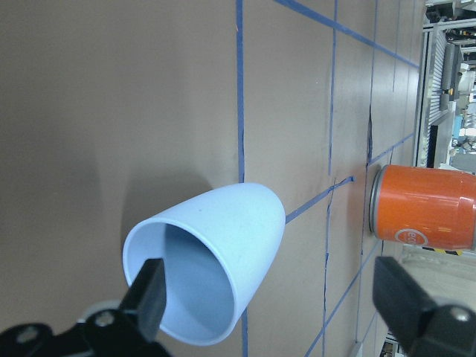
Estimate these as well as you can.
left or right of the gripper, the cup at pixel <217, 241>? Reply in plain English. Compared with the jaws, the cup at pixel <217, 241> is off to the left.
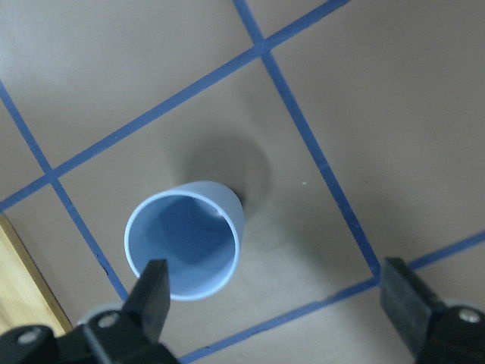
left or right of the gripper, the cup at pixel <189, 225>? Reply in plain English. Compared with the jaws, the cup at pixel <189, 225> is off to the left.
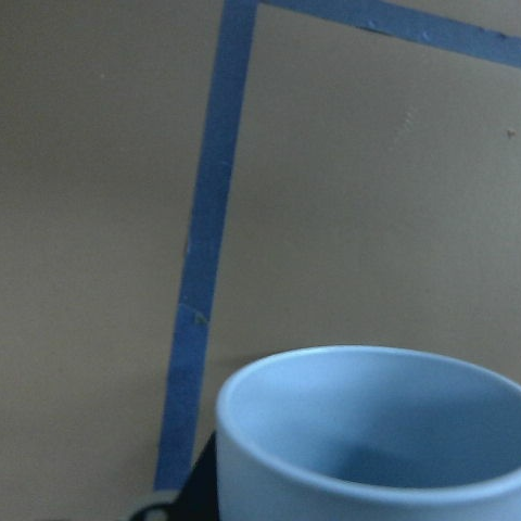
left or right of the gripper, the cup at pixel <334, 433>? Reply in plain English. Compared with the jaws, the cup at pixel <334, 433> is off to the left.
